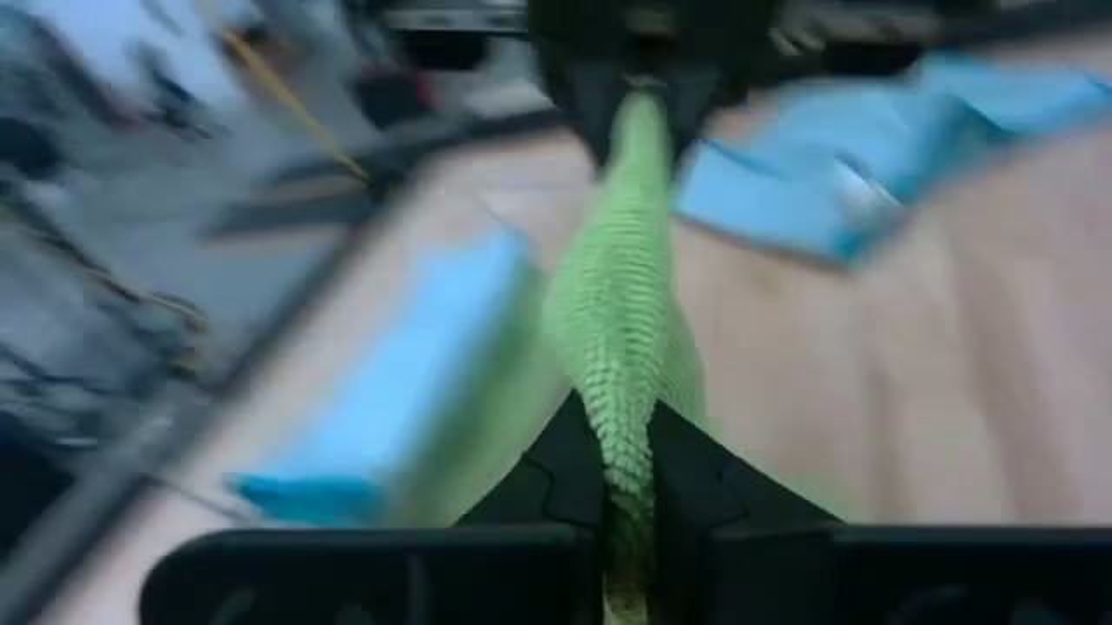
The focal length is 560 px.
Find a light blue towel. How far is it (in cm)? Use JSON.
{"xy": [322, 483], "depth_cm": 25.0}
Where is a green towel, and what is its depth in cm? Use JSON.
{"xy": [615, 332], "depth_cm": 9.9}
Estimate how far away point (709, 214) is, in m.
0.440
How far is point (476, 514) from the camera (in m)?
0.061
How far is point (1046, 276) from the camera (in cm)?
30.6
